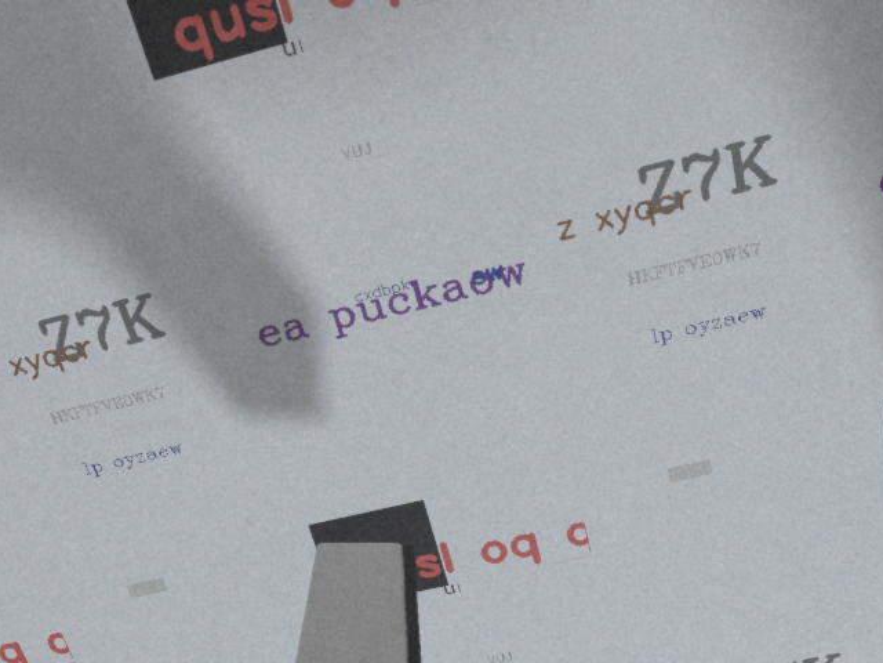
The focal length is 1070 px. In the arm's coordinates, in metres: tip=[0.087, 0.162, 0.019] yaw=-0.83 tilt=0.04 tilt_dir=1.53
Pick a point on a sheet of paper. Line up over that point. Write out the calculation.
Sheet of paper: at (358, 326)
Going straight down, the gripper lands at: (692, 495)
Offset right in the picture: about -0.042 m
Offset up in the picture: about 0.022 m
Picture right, in the arm's axes = (cos(yaw), sin(yaw)) = (cos(-0.83), sin(-0.83)) = (0.675, -0.738)
Picture up, in the arm's axes = (-sin(yaw), cos(yaw)) = (0.738, 0.675)
Move = offset right * picture right + offset up * picture up = -0.042 * (0.675, -0.738) + 0.022 * (0.738, 0.675) = (-0.012, 0.046) m
Target = tip + move = (0.087, 0.162) + (-0.012, 0.046) = (0.075, 0.208) m
Distance to move = sqrt((-0.012)^2 + 0.046^2) = 0.048 m
Lined up already (within 0.02 m)? 0.048 >= 0.02, so no
